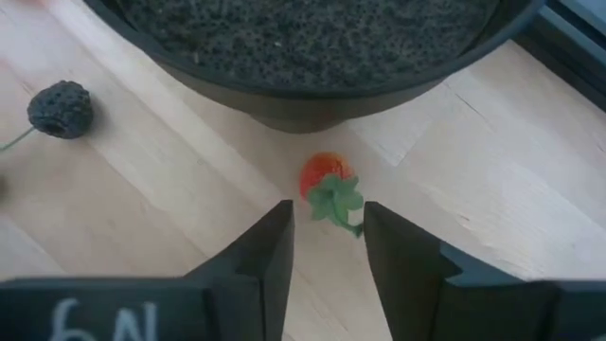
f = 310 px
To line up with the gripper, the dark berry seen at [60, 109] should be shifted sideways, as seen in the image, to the right.
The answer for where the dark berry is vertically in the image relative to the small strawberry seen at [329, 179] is up.
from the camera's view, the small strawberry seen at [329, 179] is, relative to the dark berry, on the right.
